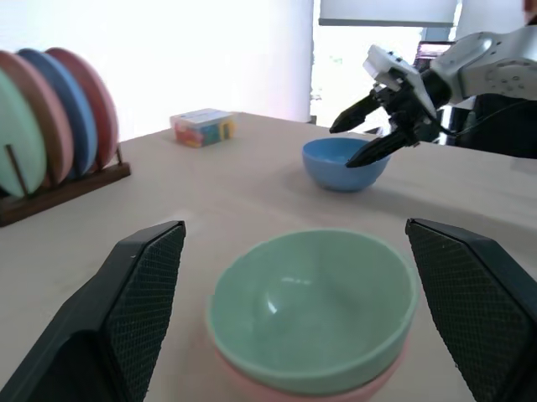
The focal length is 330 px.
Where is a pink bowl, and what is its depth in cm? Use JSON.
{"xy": [237, 378], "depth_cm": 18.6}
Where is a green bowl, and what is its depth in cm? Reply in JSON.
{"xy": [310, 314], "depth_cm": 26.9}
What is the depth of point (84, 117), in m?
0.476
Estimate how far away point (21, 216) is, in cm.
46.0
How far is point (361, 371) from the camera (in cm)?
16.4
